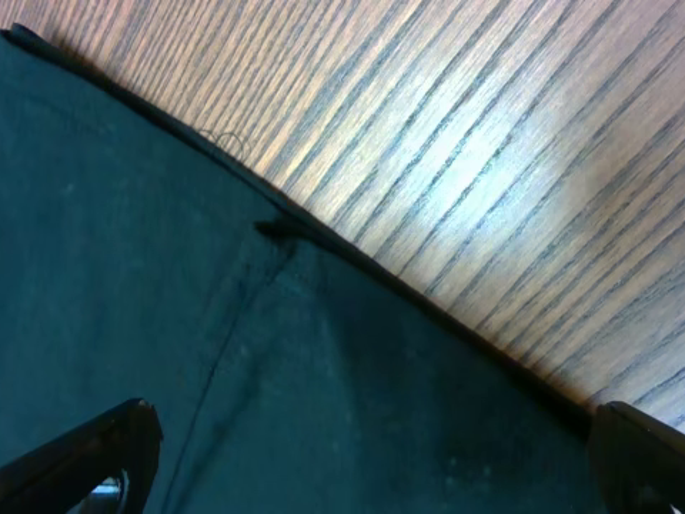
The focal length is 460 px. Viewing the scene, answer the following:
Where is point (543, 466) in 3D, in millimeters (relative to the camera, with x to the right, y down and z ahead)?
(64, 67, 143)

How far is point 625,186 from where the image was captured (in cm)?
12.4

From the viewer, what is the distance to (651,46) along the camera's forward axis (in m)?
0.116

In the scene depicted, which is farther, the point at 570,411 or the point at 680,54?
the point at 570,411

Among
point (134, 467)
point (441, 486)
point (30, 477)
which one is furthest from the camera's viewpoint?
point (441, 486)

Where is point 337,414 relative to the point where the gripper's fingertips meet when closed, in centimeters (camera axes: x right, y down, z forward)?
(-0.8, 2.4, 7.6)

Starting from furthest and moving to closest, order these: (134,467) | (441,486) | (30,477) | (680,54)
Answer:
(441,486) > (680,54) > (134,467) > (30,477)

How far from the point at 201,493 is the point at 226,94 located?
167mm

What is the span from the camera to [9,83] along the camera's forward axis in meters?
0.210

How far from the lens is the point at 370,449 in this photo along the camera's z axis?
16.8 centimetres

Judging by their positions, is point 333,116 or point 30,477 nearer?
point 30,477

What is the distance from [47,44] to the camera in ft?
0.660

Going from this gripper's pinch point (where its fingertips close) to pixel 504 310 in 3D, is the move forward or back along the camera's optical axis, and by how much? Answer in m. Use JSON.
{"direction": "forward", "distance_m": 0.048}

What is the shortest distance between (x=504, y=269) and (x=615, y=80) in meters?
0.061

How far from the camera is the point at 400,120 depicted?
0.147 m

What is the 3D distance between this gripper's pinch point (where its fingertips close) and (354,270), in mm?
72

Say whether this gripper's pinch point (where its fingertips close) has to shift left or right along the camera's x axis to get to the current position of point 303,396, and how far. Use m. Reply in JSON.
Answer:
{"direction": "left", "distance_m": 0.021}

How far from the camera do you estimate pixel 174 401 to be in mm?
203

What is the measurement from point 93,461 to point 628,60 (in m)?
0.151

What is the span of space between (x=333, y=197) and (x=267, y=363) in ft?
0.227

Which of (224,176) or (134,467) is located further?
(224,176)

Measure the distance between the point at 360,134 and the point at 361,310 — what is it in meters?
0.059

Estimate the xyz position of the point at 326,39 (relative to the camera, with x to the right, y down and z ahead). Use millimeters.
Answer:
(-5, -72, 153)

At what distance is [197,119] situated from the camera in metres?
0.178

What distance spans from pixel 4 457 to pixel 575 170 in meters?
0.312

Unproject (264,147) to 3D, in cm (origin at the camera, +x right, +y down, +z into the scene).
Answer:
(-2.8, -3.9, 16.9)

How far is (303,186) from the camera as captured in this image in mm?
165
